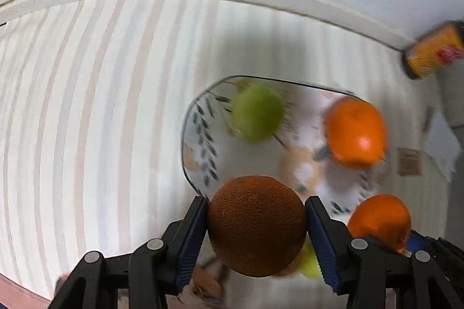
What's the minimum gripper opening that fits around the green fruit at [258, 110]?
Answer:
5.3 cm
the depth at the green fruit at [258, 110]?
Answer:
21.1 cm
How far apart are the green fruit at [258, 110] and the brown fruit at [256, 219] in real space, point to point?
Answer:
13.2 cm
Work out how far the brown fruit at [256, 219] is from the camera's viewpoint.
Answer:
9.5 cm
